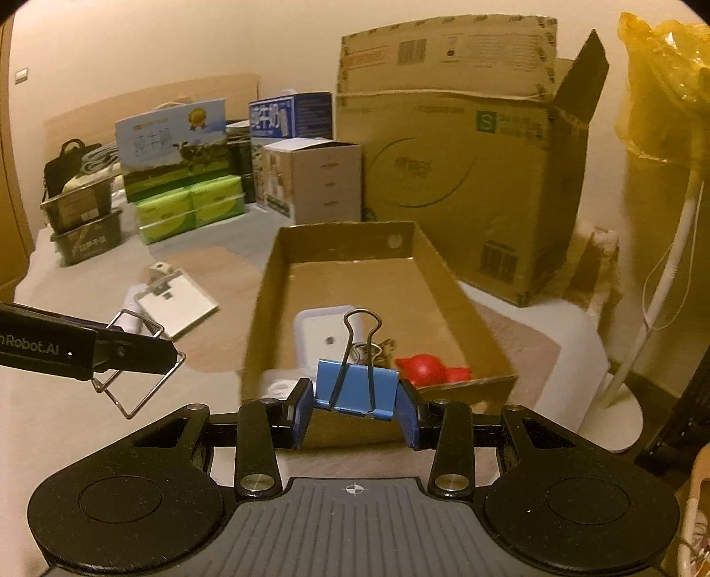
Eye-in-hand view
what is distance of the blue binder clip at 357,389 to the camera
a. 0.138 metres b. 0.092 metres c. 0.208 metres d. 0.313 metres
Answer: a.
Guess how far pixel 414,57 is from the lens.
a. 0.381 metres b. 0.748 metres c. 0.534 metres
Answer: a.
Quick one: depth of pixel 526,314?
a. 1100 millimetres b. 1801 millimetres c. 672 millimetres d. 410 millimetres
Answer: d.
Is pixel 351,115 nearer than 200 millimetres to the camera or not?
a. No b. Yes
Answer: a.
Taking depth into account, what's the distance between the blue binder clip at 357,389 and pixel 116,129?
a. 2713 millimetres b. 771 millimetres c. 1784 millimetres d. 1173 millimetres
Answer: b.
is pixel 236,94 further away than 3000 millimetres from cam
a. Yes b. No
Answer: b.
